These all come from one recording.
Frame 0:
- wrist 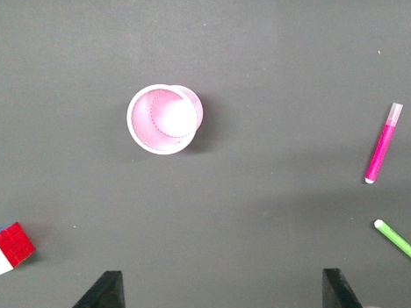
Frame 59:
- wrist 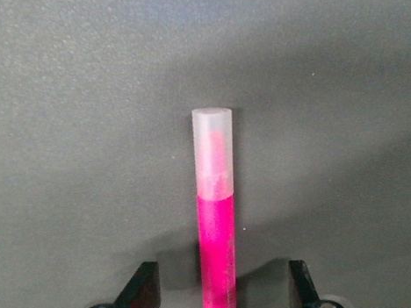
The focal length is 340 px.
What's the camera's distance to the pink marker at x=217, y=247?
14.7 cm.
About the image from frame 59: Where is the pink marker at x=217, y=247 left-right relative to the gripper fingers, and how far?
Left by 0.2 cm.
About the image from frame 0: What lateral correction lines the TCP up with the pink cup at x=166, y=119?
Left by 11.4 cm.
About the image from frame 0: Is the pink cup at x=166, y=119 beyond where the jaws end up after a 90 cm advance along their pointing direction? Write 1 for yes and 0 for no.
0
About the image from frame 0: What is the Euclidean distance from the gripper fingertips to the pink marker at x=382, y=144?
44.6 cm.
